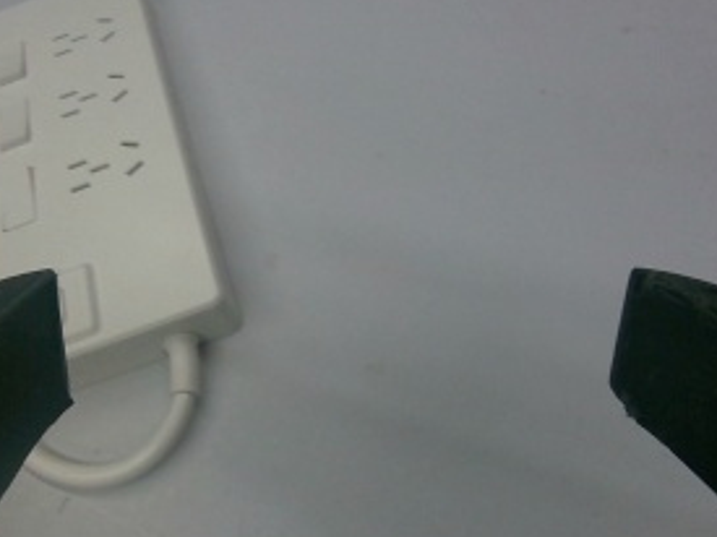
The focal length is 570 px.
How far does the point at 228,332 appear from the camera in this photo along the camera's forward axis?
0.669 ft

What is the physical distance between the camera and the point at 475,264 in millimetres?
214

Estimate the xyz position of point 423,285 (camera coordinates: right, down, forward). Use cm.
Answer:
(2.3, 0.6, 21.2)

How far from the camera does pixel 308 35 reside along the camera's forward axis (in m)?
0.281

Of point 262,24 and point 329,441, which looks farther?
point 262,24

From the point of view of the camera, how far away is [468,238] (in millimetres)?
219

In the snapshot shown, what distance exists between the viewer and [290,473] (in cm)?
18.2

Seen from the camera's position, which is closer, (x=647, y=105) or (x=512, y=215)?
(x=512, y=215)

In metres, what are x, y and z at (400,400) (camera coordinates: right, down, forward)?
(0.013, 0.043, 0.192)

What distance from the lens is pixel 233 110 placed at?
0.854ft

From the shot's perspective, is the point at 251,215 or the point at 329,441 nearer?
the point at 329,441

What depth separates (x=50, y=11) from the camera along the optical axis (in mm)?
272

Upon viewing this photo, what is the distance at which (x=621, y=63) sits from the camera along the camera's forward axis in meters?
0.255

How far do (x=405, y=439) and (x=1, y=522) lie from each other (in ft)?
0.454

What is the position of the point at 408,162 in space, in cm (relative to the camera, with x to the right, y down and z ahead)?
(2.0, -4.4, 23.8)

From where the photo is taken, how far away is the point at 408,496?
0.178 meters

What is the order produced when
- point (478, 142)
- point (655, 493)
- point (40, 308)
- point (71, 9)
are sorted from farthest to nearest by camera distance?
point (71, 9) > point (478, 142) > point (655, 493) > point (40, 308)

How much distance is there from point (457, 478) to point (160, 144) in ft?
0.537

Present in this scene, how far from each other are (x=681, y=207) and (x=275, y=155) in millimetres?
157

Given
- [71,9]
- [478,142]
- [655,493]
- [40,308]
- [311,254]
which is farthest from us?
[71,9]

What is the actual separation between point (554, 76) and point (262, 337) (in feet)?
0.550

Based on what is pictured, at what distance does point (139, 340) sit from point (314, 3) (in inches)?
7.93

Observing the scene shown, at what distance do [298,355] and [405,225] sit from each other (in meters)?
0.066
